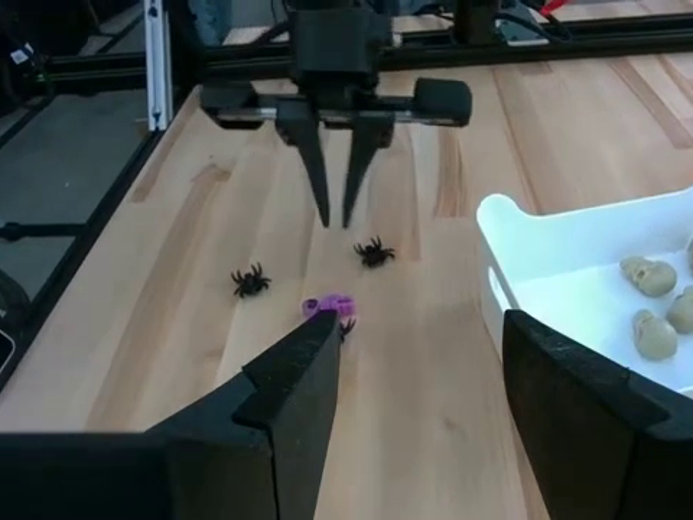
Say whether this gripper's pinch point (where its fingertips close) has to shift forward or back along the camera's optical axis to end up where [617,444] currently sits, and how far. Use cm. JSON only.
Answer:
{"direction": "back", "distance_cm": 4.6}

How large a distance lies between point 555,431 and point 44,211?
222.5 centimetres

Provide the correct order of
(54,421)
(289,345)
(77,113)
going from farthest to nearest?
(77,113), (54,421), (289,345)

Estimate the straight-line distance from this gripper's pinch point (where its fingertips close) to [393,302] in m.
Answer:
0.218

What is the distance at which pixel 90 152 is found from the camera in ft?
7.307

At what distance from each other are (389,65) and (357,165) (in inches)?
12.03

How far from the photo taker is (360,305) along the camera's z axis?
328 millimetres

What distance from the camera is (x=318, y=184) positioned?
1.094 feet

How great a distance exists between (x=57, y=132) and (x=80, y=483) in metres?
2.824

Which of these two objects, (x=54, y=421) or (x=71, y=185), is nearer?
(x=54, y=421)

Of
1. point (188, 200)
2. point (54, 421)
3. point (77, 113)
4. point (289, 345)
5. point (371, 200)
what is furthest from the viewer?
point (77, 113)

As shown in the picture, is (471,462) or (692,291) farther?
(692,291)

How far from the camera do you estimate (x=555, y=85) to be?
1.673ft

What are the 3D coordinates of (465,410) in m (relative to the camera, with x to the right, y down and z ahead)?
(0.068, 0.086, 0.263)

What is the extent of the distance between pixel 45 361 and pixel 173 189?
7.34 inches

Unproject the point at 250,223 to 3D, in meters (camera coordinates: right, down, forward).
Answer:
(-0.080, -0.031, 0.405)

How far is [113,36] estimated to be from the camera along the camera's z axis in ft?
10.836

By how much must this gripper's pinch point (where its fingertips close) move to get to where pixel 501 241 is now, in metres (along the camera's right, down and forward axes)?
(0.076, -0.029, 0.176)

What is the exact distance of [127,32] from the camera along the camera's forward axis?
3.280 metres

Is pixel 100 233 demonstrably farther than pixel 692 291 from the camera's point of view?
Yes

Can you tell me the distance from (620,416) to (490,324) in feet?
0.769

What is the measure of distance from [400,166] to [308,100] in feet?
0.459

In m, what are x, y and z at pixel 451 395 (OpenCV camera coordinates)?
(0.061, 0.079, 0.272)

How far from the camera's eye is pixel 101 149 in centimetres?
223.8

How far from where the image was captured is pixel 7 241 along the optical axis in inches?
71.50

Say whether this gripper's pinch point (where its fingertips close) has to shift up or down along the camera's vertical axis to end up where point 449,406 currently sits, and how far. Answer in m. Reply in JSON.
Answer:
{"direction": "down", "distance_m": 0.066}

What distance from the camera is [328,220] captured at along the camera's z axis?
341 mm
